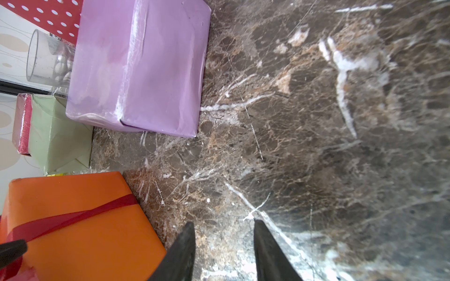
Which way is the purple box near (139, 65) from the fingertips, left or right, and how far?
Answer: 64 mm to the left
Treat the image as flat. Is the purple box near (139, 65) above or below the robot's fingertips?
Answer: above
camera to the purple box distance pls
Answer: 117 mm
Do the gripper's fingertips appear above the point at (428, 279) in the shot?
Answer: yes
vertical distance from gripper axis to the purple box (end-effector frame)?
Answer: 81 mm up
